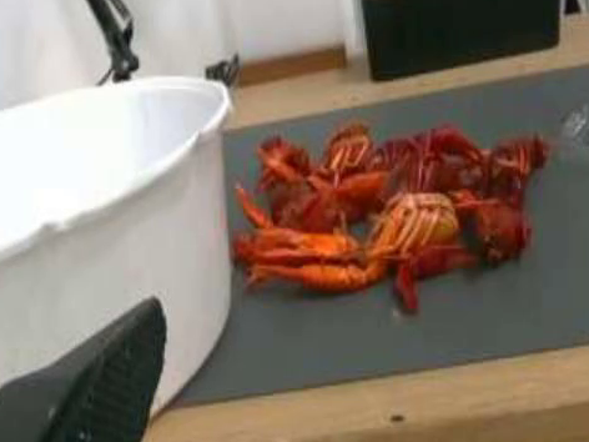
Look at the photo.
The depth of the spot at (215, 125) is 28.9cm.
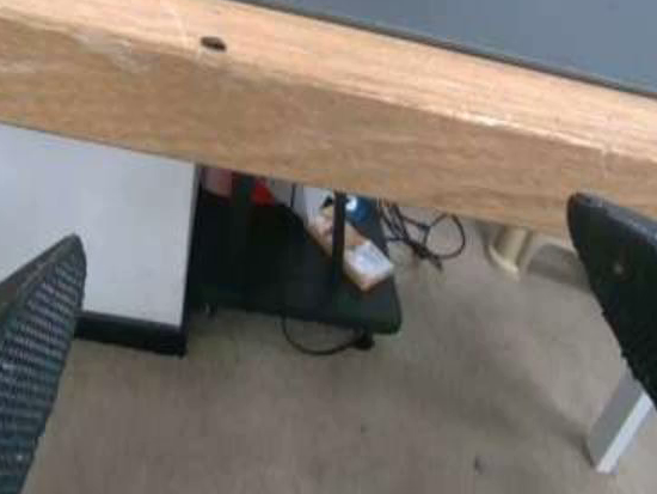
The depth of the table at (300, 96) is 12.9cm.
